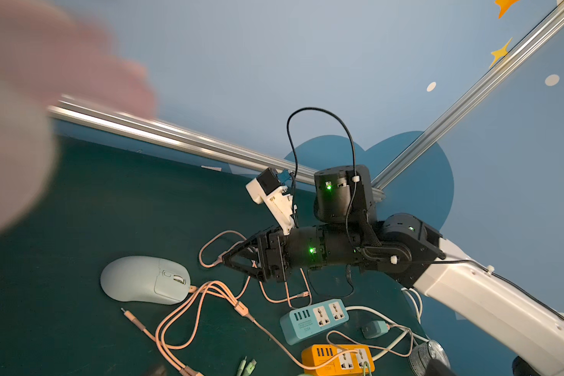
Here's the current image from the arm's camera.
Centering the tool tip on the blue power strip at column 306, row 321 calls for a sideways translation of 2.0 centimeters to the right.
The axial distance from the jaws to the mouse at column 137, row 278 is 20.3 centimeters.
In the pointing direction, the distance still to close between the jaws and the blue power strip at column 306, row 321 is 27.3 centimeters.
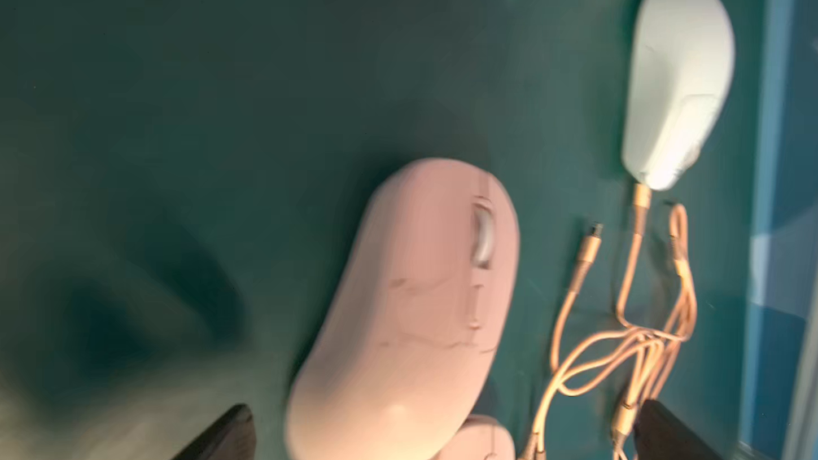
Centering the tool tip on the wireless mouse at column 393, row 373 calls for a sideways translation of 1.4 centimeters to the left.
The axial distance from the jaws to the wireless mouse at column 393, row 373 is 0.8 centimeters.
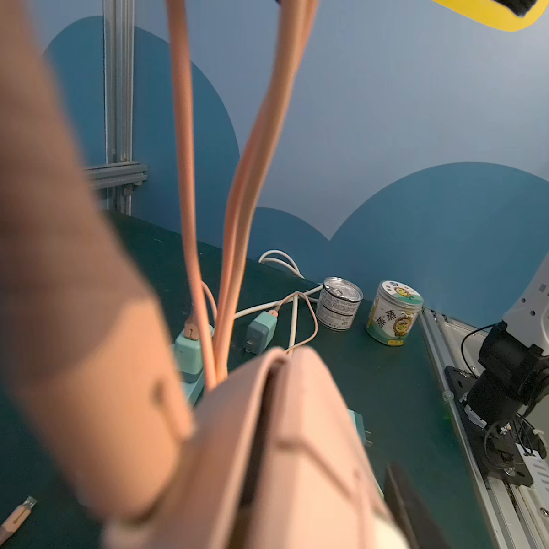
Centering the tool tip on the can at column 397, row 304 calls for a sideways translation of 12.9 centimeters to the right.
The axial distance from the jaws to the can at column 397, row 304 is 39.1 centimeters.
